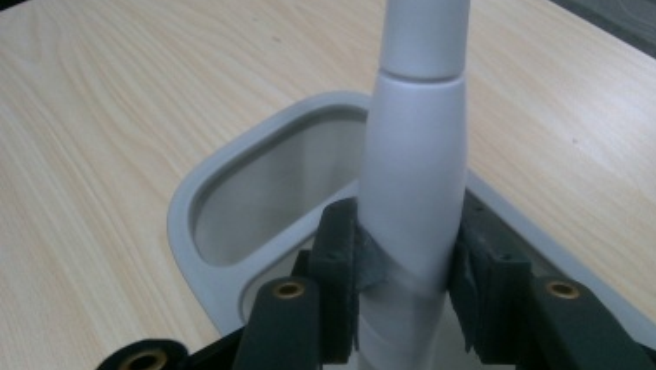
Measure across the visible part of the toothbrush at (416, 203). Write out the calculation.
Real span ≈ 2.4 cm
Edge pixels: (358, 202), (462, 204)
Span in the image = √((462 − 358)² + (204 − 202)²) = 104 px
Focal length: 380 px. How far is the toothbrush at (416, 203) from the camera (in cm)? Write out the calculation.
Depth = focal length × real span ÷ span in the image = 380 × 2.4 ÷ 104 = 8.8 cm
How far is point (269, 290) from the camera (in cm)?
6.9
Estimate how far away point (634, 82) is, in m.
0.28
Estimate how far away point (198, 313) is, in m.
0.20
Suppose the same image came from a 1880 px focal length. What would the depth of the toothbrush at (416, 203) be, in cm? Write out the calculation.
Depth = focal length × real span ÷ span in the image = 1880 × 2.4 ÷ 104 = 43.4 cm
